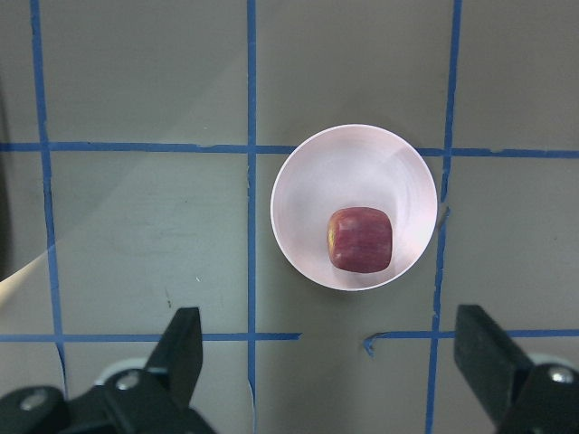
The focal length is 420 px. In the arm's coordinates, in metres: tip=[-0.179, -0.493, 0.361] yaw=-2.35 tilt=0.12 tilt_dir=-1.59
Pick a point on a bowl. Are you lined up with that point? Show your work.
Bowl: pixel (348, 166)
Going straight down, the gripper lands at: (288, 212)
Offset right in the image: about 0.074 m
Offset up in the image: about 0.053 m
Image right, in the arm's axes = (cos(yaw), sin(yaw)) = (cos(-2.35), sin(-2.35)) = (-0.703, -0.711)
Image up, in the arm's axes = (-sin(yaw), cos(yaw)) = (0.711, -0.703)
Move = offset right * image right + offset up * image up = 0.074 * (-0.703, -0.711) + 0.053 * (0.711, -0.703) = (-0.014, -0.090) m
Goal = tip + move = (-0.179, -0.493) + (-0.014, -0.090) = (-0.193, -0.583) m
Length of the move = sqrt((-0.014)^2 + (-0.090)^2) = 0.091 m
Lined up (within 0.02 m)? 0.091 >= 0.02, so no
